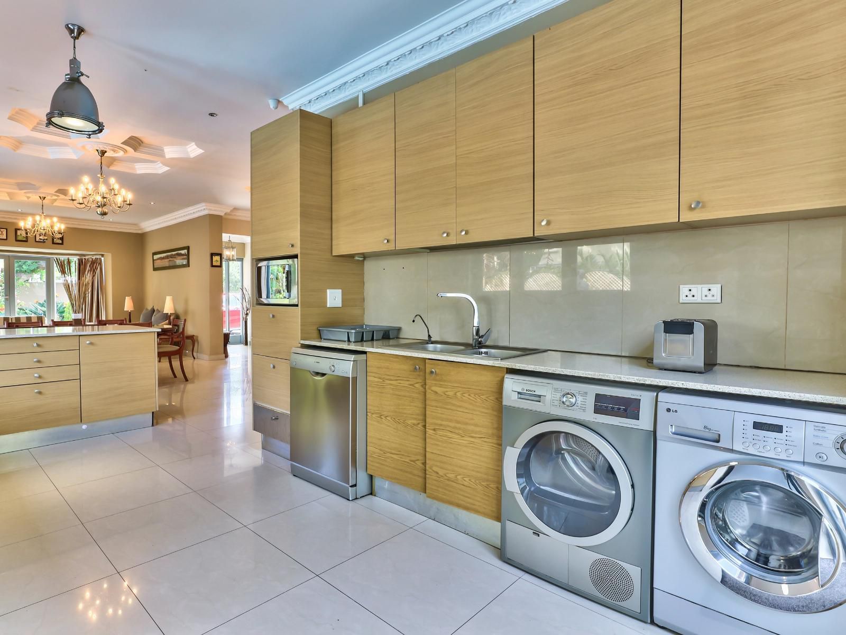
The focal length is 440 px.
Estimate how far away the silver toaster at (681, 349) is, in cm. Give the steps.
Edges: (653, 346), (717, 346)
Physical size ~ 24.4 cm
Size in the image = 717 - 653 = 64 px
Distance from the camera = focal length * physical size / size in the image = 440 * 24.4 / 64 = 167.8 cm
